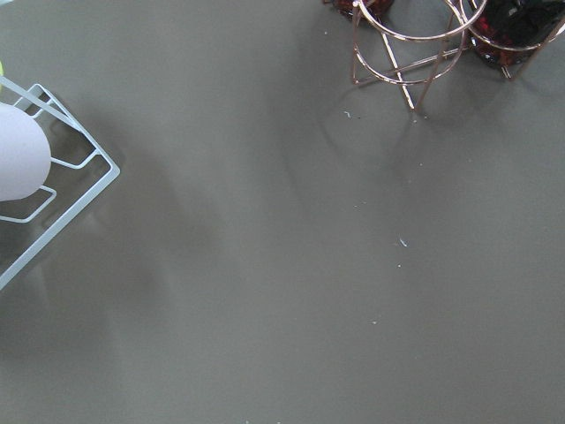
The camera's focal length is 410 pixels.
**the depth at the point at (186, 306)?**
37.2 cm

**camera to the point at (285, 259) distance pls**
36.8 cm

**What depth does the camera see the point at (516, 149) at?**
35.9 cm

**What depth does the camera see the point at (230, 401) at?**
35.3 cm

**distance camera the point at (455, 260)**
34.9 cm

